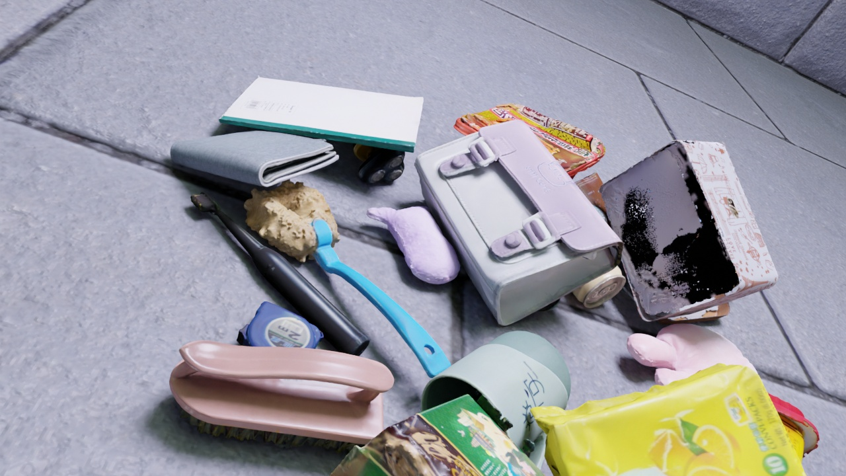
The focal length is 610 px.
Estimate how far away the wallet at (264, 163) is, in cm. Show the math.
Edges: (171, 146), (332, 163)
Real size parallel to the image plane ≈ 15.7 cm
Size in pixels = √((332 - 171)² + (163 - 146)²) = 162 px
Distance from the camera = focal length · real size / size in pixels = 610 · 15.7 / 162 = 59.1 cm
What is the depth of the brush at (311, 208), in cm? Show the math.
Edges: (249, 198), (450, 365)
Real size parallel to the image plane ≈ 23.2 cm
Size in pixels = √((450 - 249)² + (365 - 198)²) = 261 px
Distance from the camera = focal length · real size / size in pixels = 610 · 23.2 / 261 = 54.2 cm
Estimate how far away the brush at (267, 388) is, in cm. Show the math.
Edges: (169, 383), (383, 405)
Real size parallel to the image plane ≈ 14.8 cm
Size in pixels = √((383 - 169)² + (405 - 383)²) = 215 px
Distance from the camera = focal length · real size / size in pixels = 610 · 14.8 / 215 = 42.0 cm
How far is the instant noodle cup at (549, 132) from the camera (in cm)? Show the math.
Edges: (468, 113), (596, 162)
Real size parallel to the image plane ≈ 18.4 cm
Size in pixels = √((596 - 468)² + (162 - 113)²) = 137 px
Distance from the camera = focal length · real size / size in pixels = 610 · 18.4 / 137 = 81.9 cm
